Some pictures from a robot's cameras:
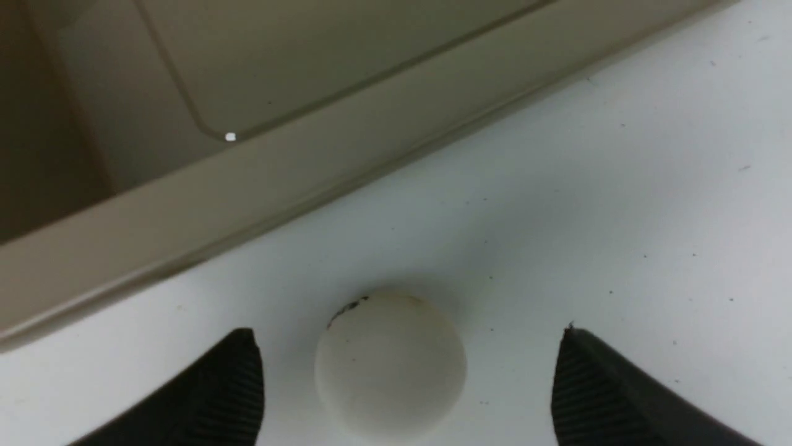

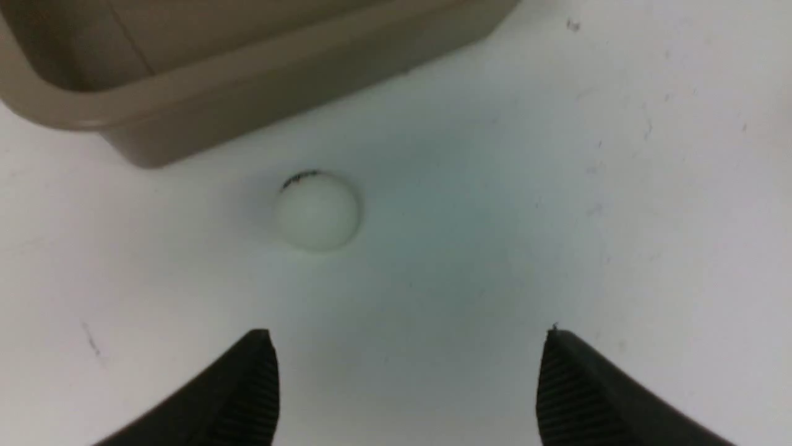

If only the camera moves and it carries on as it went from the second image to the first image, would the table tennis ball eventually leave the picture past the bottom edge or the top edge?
the bottom edge
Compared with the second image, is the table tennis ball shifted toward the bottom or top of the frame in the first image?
bottom
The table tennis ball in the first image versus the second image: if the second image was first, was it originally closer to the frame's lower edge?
no
